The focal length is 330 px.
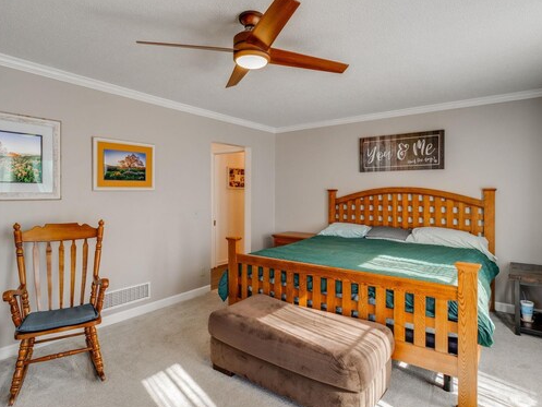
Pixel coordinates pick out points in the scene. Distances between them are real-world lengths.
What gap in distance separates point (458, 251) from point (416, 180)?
47.0 inches

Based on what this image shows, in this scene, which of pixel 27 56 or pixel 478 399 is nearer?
pixel 478 399

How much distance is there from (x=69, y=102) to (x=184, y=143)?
1.35 metres

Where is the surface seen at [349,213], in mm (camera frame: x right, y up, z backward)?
(1157, -143, -4824)

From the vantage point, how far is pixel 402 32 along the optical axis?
2.25 meters

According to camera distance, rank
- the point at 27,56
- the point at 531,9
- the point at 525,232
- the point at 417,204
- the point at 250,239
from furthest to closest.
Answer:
the point at 250,239 > the point at 417,204 > the point at 525,232 > the point at 27,56 > the point at 531,9

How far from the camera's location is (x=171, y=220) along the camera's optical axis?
401cm

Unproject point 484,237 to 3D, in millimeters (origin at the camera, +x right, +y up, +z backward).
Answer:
(2456, -387, -3776)

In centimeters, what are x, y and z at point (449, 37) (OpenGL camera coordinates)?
(128, 119, -234)

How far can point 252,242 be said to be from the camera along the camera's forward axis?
5.22m

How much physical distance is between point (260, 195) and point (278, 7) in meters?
3.85

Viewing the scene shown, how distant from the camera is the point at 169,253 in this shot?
3.99 metres

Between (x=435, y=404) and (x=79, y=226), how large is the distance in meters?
3.02

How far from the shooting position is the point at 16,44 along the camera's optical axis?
2419mm

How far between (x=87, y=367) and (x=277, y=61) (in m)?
2.71

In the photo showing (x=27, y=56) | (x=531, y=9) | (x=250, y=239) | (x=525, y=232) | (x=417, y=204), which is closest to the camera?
(x=531, y=9)

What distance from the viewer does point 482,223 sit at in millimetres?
3834

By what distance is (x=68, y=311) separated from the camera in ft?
8.11

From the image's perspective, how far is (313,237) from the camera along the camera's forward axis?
173 inches

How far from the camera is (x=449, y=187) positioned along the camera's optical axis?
13.3 ft

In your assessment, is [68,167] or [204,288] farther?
[204,288]

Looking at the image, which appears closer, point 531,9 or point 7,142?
point 531,9

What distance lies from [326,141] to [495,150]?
2.18m
